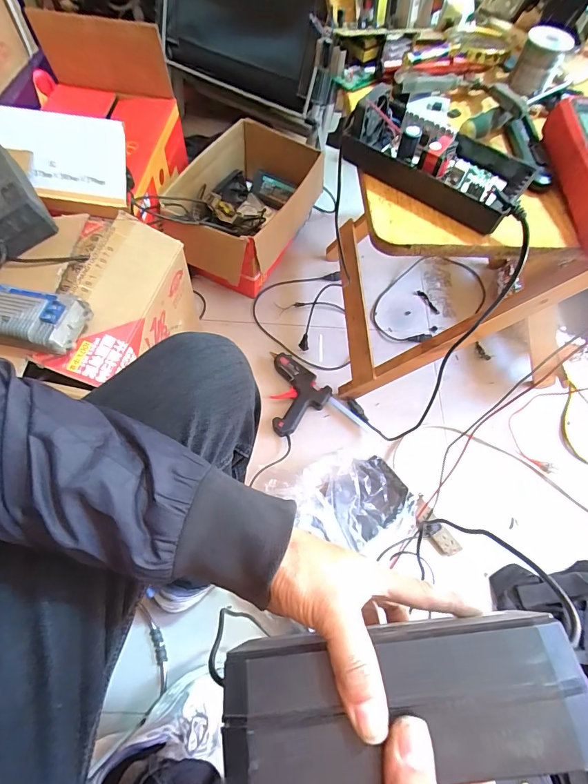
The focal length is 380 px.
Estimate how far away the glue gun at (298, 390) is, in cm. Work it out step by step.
Opposite edges: (288, 354), (288, 437)
Actual size ≈ 19.6 cm
Size in pixels = 437 − 354 = 83 px
Depth = focal length × actual size / size in pixels = 380 × 19.6 / 83 = 89.7 cm
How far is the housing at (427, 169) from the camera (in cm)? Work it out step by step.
Opposite edges: (352, 112), (513, 203)
Actual size ≈ 19.0 cm
Size in pixels = √((513 − 352)² + (203 − 112)²) = 185 px
Depth = focal length × actual size / size in pixels = 380 × 19.0 / 185 = 39.0 cm
